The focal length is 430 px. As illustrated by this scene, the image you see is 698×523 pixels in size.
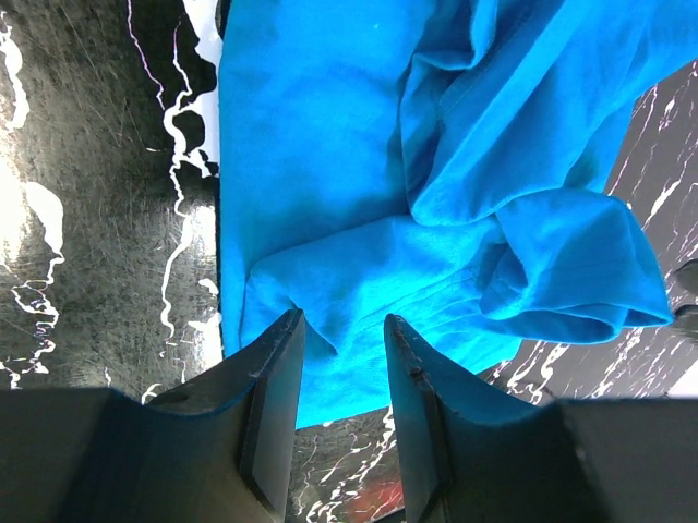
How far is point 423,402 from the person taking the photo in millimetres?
80

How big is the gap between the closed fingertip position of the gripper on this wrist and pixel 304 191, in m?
0.053

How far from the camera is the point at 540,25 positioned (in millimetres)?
139

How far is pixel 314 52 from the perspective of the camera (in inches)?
5.43

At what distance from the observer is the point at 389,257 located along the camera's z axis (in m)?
0.176

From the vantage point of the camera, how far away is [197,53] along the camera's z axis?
13.1 cm

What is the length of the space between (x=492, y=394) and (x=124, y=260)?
0.140 meters

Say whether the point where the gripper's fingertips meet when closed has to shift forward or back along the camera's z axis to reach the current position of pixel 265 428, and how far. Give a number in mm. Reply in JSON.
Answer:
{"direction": "back", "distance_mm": 66}

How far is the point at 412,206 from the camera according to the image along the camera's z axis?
17.1 cm

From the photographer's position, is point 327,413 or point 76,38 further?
point 327,413

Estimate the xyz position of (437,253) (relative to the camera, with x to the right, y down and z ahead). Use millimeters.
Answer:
(39, -5, 190)

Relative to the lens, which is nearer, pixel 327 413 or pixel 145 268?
pixel 145 268

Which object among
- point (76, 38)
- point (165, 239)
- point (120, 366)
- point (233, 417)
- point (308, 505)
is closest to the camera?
point (233, 417)

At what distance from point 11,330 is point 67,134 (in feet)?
0.263

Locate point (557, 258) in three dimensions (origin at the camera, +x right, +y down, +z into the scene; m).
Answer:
(0.096, -0.003, 0.195)

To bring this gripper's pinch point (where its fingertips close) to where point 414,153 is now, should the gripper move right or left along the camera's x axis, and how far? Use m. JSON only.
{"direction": "right", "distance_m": 0.028}

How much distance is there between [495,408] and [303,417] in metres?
0.173

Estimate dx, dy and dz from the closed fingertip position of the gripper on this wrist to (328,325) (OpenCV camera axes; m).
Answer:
(-0.007, 0.004, 0.017)

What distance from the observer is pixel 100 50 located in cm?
12.0

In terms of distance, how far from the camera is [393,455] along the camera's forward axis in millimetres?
363

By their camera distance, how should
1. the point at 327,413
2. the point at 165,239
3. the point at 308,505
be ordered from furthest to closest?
1. the point at 308,505
2. the point at 327,413
3. the point at 165,239

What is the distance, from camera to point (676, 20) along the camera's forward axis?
17.0cm

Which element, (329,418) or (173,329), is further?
(329,418)

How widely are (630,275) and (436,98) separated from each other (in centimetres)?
10.9

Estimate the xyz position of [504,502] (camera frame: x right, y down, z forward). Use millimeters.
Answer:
(18, 28, 49)

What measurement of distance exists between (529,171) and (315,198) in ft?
0.278

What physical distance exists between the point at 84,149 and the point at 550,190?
18.0cm
